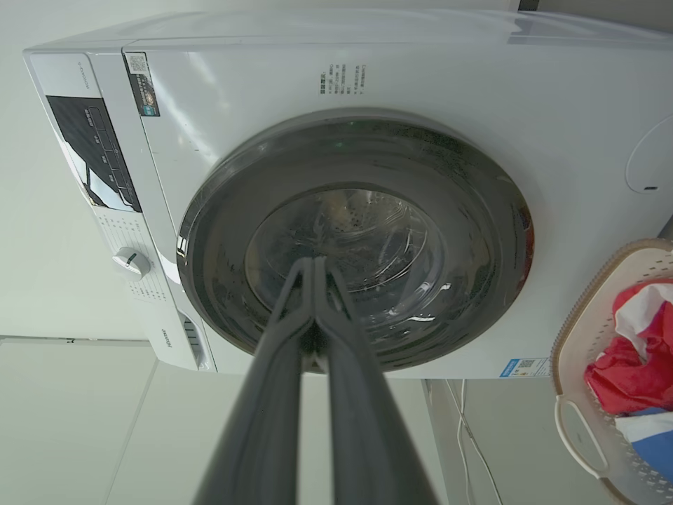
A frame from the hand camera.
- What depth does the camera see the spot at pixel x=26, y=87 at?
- about 80.3 cm
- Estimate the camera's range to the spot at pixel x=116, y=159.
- about 41.1 cm
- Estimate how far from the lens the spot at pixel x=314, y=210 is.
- about 46.7 cm
